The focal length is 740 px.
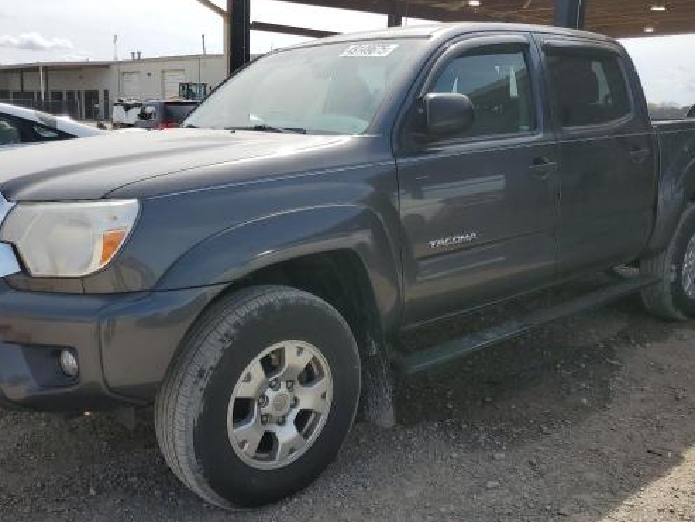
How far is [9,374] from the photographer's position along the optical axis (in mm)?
2515

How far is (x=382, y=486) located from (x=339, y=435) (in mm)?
303

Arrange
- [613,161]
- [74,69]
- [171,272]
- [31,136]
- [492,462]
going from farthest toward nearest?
[74,69]
[31,136]
[613,161]
[492,462]
[171,272]

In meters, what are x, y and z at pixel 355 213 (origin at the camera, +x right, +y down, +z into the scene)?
(0.03, -0.19, 3.00)

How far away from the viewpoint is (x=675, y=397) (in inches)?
162

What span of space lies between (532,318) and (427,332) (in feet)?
2.65

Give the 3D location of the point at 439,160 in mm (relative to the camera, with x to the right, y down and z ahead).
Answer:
(411, -452, 3324)

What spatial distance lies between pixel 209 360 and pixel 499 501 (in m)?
1.34

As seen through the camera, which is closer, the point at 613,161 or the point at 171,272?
the point at 171,272

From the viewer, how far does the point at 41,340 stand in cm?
248

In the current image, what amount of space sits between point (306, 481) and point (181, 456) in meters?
0.60

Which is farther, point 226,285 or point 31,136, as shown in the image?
point 31,136

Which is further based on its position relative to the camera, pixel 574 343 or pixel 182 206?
pixel 574 343

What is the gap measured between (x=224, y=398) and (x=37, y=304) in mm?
721

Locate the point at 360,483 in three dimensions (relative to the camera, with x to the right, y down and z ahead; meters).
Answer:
(0.05, 0.95, 3.18)

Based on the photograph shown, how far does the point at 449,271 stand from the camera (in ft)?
11.2

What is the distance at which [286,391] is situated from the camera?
2906 mm

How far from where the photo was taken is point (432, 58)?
343cm

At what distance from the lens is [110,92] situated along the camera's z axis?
4873 centimetres

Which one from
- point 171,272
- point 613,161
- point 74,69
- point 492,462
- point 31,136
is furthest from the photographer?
point 74,69

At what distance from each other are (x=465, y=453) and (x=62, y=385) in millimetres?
1834

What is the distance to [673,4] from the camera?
1556 centimetres

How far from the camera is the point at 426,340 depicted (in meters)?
4.46
